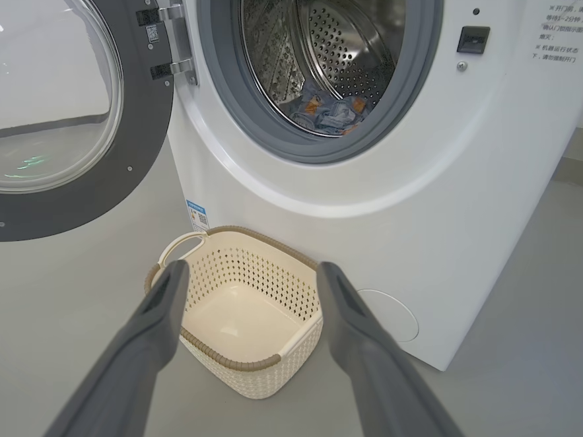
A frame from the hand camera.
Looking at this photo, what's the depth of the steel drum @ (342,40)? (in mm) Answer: 646 millimeters
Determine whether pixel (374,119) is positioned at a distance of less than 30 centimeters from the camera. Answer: no
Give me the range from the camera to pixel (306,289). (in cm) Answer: 53.6 centimeters
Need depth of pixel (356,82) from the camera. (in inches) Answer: 26.7 inches
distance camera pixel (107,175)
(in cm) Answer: 46.1 centimeters
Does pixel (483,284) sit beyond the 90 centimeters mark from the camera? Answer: no
